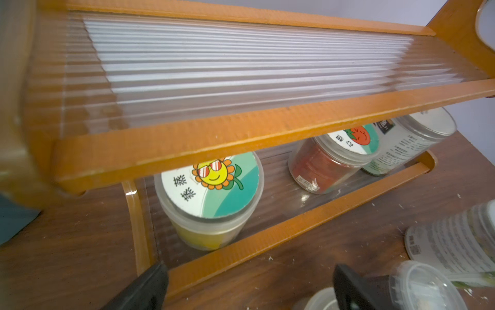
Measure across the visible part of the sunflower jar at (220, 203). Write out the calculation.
Actual size ≈ 7.2 cm
Edge pixels: (168, 216), (261, 193)
Size in pixels = sqrt((261 - 168)^2 + (216 - 193)^2) = 96 px
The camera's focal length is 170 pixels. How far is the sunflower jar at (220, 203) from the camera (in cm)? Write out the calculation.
Distance = focal length * actual size / size in pixels = 170 * 7.2 / 96 = 12.8 cm
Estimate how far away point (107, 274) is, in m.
0.17
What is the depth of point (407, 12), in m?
0.43
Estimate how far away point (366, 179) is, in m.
0.30
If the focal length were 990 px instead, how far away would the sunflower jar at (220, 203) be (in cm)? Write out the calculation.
Distance = focal length * actual size / size in pixels = 990 * 7.2 / 96 = 74.2 cm
